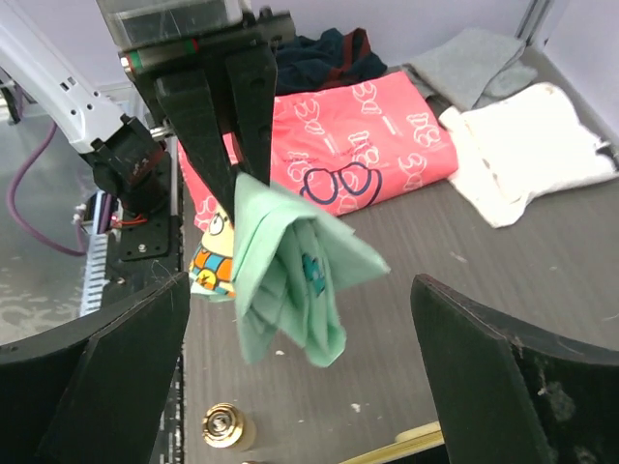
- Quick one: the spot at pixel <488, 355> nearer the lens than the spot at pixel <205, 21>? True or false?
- true
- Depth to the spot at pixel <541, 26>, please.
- Its depth is about 74.9 centimetres.
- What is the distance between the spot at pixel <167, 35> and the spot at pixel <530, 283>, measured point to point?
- Around 50.6 centimetres, point to point.
